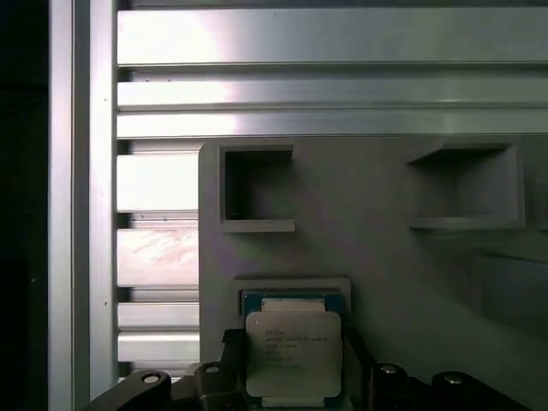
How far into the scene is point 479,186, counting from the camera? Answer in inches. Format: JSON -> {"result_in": 6.2}
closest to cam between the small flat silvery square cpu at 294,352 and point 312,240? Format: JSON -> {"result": "small flat silvery square cpu at 294,352"}
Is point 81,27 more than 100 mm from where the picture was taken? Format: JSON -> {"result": true}
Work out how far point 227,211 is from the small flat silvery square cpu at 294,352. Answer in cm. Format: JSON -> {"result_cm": 6.8}
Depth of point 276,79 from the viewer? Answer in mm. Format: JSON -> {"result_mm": 185}
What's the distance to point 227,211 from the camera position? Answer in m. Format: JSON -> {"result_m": 0.142}
